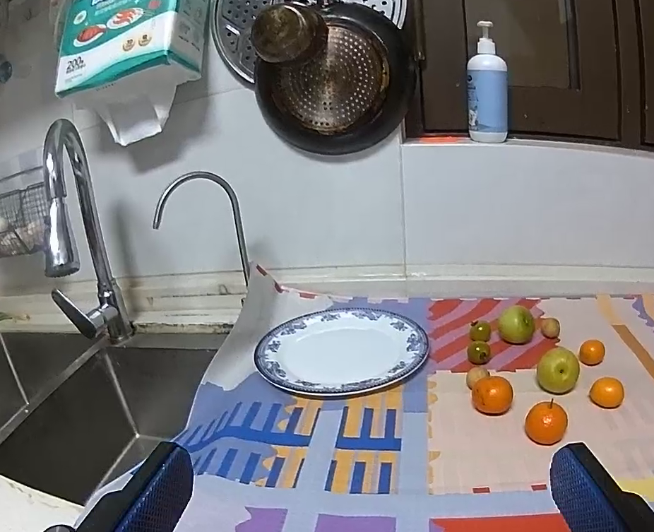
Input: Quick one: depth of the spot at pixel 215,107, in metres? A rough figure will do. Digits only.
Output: 0.64
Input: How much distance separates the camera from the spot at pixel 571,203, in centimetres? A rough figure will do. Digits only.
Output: 58
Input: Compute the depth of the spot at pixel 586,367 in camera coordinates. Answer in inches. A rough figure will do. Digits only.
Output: 18
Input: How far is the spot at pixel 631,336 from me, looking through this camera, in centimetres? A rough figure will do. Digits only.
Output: 49
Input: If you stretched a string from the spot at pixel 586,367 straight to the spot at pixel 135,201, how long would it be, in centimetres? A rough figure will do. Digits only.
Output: 75
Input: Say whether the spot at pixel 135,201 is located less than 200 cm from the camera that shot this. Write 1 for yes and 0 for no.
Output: 1
